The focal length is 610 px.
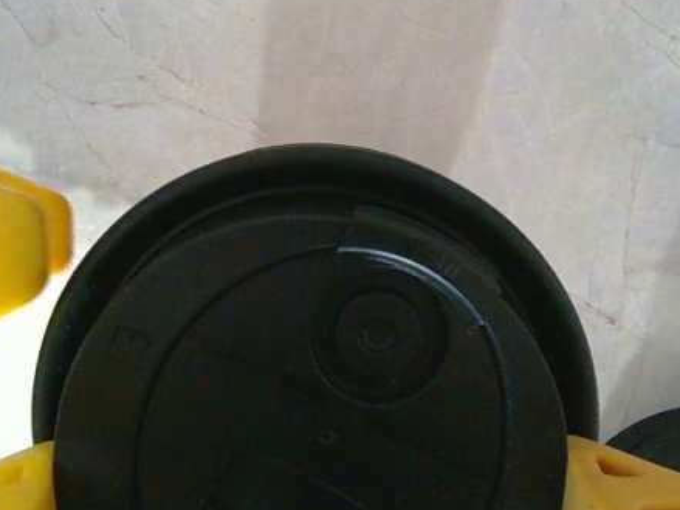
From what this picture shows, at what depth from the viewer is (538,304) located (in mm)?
95

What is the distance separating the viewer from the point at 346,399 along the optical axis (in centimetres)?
8.1

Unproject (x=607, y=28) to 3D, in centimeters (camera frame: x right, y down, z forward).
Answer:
(8.2, -6.9, 19.0)

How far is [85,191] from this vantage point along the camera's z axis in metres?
0.201

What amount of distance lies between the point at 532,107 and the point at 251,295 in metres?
0.145

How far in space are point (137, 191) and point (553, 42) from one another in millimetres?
141

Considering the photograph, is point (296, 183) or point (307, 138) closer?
point (296, 183)

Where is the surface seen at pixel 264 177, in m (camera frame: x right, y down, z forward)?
(-0.011, -0.012, 0.091)

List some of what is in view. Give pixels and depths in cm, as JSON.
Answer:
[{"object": "black lid", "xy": [315, 439], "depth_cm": 8.1}]

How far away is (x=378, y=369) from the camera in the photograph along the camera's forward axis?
81mm

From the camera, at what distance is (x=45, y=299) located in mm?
208

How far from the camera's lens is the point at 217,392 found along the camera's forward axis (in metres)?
0.080

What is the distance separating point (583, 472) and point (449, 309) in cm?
2.7

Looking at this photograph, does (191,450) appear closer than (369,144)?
Yes

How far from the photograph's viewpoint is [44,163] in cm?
20.0

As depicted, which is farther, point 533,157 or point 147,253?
point 533,157

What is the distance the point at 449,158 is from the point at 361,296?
0.127 metres

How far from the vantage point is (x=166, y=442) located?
8.0cm
